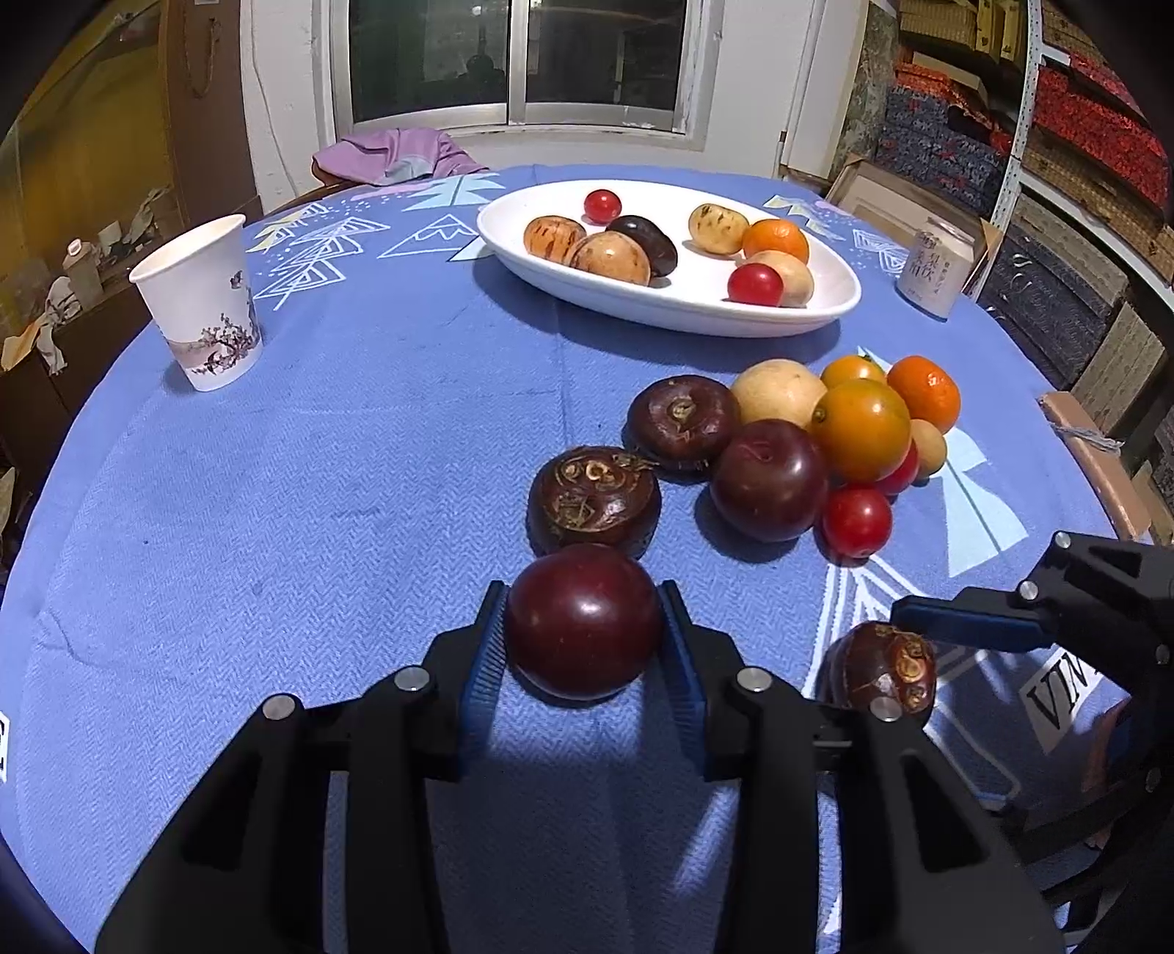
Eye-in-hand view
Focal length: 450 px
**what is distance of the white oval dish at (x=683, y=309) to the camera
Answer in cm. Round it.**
18 centimetres, roughly.

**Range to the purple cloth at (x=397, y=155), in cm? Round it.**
That's 76 centimetres.

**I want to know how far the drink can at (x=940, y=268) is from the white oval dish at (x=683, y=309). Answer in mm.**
I get 323 millimetres.

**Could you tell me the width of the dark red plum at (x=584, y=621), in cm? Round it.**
Close to 4 centimetres.

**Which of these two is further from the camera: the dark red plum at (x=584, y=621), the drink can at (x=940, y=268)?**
It's the drink can.

